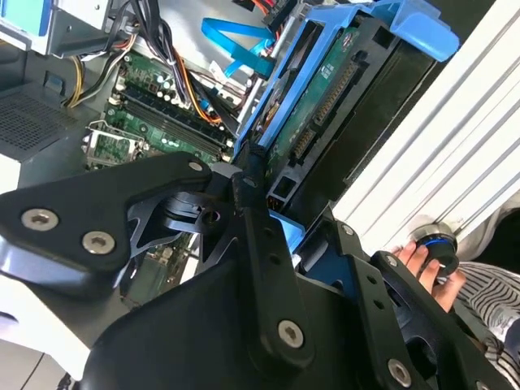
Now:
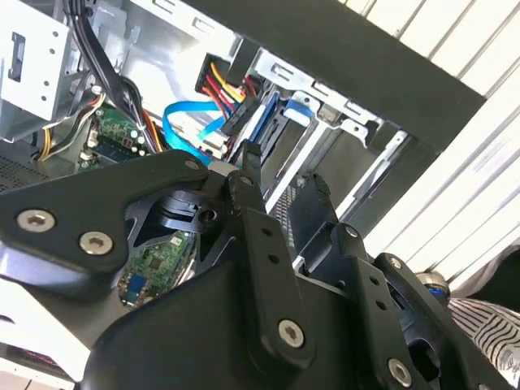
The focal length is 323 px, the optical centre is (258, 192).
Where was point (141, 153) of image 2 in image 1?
[166, 98]
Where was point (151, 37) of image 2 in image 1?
out of view
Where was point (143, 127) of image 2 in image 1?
[173, 63]
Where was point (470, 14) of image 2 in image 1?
out of view
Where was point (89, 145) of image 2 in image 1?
[118, 88]
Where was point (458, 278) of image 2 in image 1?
[463, 231]
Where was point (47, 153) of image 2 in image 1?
[77, 99]
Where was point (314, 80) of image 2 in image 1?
out of view
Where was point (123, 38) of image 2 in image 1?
out of view
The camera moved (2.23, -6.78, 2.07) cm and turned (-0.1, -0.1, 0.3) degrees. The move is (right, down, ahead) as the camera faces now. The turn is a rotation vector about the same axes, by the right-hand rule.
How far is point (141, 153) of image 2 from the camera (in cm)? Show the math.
In image 1: (166, 98)
Lens distortion: small
Corrected for the turn = (166, 98) rotated by (0.1, 0.1, -0.3) degrees = (166, 98)
Parallax in y = 98 - 153 = -55 px
Pixels from centre = 98 - 192 = -94 px
Depth = (focal length × move down - pixels from centre × move ahead) / parallax = (323 × (-6.78) - (-94) × 2.07) / (-55) = (-2189.94 - (-194.58)) / (-55) = -1995.36 / (-55) = 36.3 cm
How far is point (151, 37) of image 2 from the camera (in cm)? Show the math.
In image 1: out of view, so can't triangulate
Estimated depth ≈ 32.5 cm
